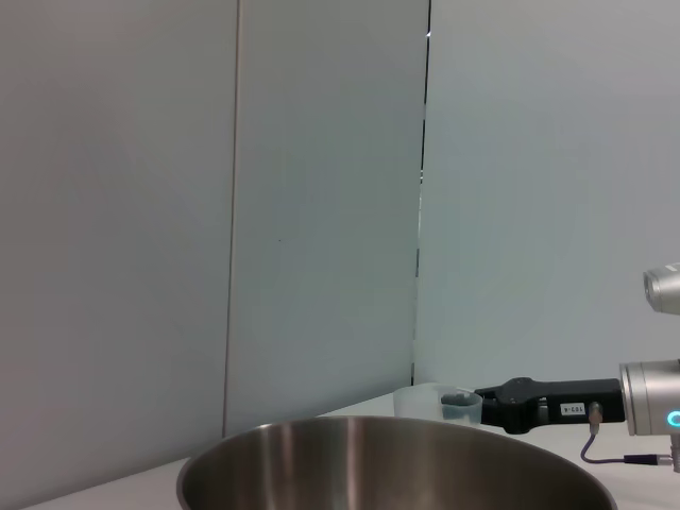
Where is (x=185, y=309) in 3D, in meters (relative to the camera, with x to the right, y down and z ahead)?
(-0.139, 0.049, 0.609)

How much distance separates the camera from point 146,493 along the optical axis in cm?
52.3

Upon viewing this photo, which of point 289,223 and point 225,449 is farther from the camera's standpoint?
point 289,223

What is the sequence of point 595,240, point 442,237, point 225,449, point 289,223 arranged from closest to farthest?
1. point 225,449
2. point 289,223
3. point 595,240
4. point 442,237

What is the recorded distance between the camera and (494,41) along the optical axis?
88.1 centimetres

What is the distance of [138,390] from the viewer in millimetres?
573

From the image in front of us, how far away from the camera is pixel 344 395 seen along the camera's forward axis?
2.720 feet

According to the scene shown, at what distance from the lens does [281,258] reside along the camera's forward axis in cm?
71.4

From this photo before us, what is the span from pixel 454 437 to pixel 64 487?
31.6 cm

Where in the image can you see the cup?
(430, 403)

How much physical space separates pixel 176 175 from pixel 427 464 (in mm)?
336

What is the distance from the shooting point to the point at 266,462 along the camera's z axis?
404mm

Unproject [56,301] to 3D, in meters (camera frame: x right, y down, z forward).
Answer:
(-0.214, 0.034, 0.506)

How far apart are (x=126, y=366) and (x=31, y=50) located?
10.34 inches

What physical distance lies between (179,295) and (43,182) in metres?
0.163

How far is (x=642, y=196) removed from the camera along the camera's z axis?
78.4 centimetres

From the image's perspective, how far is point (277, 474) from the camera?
0.406 m

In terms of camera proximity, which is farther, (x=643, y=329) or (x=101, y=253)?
(x=643, y=329)
